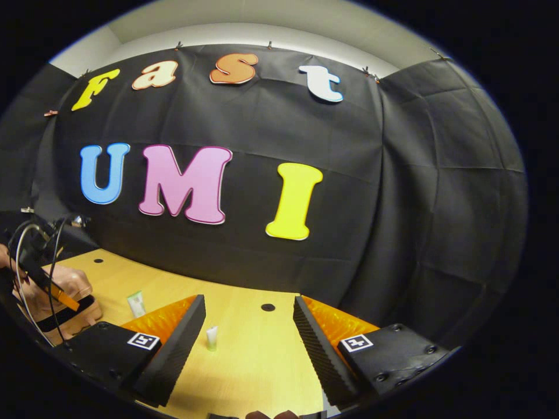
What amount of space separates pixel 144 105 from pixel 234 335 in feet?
3.409

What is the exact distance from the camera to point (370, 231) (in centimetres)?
74.7

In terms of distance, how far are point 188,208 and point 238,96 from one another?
0.520m

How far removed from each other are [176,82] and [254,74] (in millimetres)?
332

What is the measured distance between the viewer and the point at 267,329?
479 mm

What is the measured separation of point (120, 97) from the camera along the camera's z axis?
1.547ft

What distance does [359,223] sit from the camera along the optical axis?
731mm

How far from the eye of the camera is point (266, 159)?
63.4cm

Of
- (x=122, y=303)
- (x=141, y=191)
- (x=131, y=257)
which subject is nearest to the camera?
(x=122, y=303)

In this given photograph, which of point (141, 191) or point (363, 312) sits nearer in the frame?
point (141, 191)

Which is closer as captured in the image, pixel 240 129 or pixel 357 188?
pixel 240 129

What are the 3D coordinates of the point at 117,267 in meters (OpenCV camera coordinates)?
(-0.747, 0.312, 0.587)

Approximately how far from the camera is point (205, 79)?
1.774 ft

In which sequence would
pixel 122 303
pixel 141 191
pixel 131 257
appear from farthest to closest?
pixel 131 257 > pixel 141 191 > pixel 122 303

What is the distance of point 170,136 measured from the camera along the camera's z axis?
0.563 meters

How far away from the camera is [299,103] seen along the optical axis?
612 millimetres

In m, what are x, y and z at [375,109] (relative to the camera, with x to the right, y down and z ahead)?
(0.467, -0.519, 0.661)

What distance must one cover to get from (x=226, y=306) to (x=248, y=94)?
903 millimetres

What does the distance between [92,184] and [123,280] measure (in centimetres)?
52.6

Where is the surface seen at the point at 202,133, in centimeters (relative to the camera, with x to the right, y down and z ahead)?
(-26.5, -31.7, 58.3)

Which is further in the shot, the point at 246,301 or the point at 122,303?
the point at 246,301

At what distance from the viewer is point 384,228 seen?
70.5 cm

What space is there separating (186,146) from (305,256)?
2.166 feet
